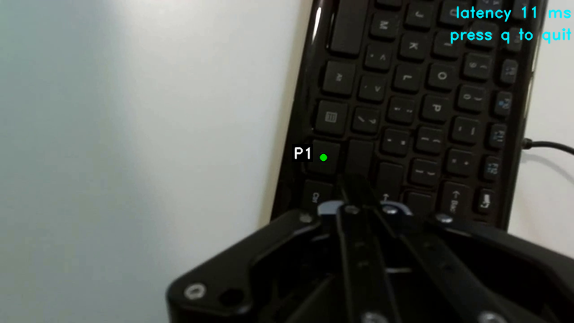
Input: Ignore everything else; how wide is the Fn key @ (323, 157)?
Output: 1.7 cm
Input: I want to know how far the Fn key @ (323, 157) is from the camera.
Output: 19.2 cm
